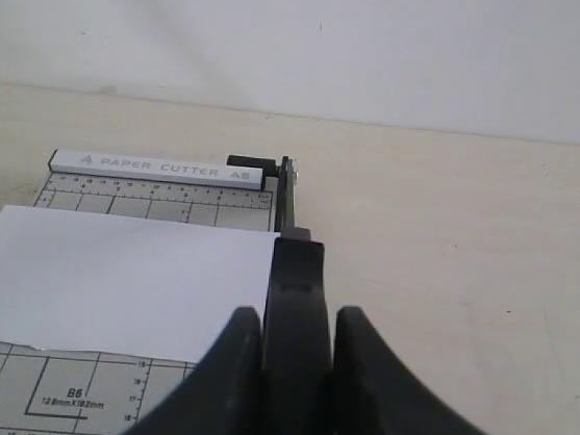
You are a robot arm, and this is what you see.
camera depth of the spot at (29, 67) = 53.8 cm
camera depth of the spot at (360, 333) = 9.5 cm
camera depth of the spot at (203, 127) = 52.9 cm
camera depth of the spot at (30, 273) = 34.9 cm
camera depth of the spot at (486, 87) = 51.5 cm
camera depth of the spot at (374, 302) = 40.2 cm
